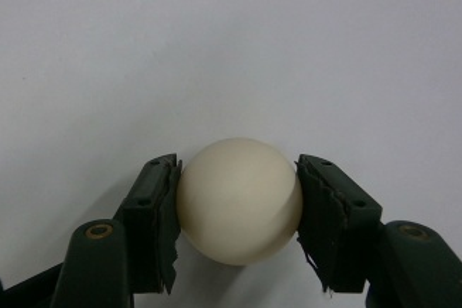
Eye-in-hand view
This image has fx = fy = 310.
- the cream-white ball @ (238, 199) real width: 3 centimeters
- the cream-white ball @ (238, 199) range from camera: 7 centimeters
